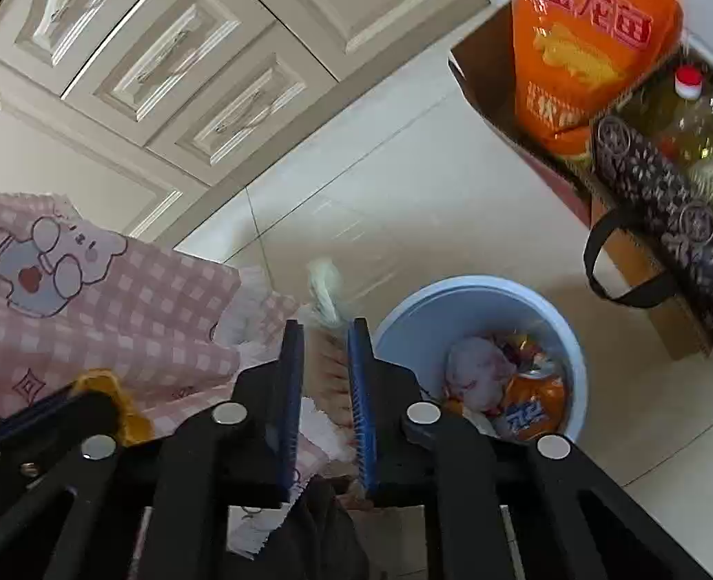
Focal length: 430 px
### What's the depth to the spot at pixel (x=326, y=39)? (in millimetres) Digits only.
744

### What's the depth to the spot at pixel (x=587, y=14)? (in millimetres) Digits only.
375

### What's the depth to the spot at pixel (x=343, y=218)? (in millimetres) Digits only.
872

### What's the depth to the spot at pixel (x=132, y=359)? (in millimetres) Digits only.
276

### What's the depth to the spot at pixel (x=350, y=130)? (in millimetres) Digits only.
917

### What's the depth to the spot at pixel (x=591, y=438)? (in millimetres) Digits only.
546

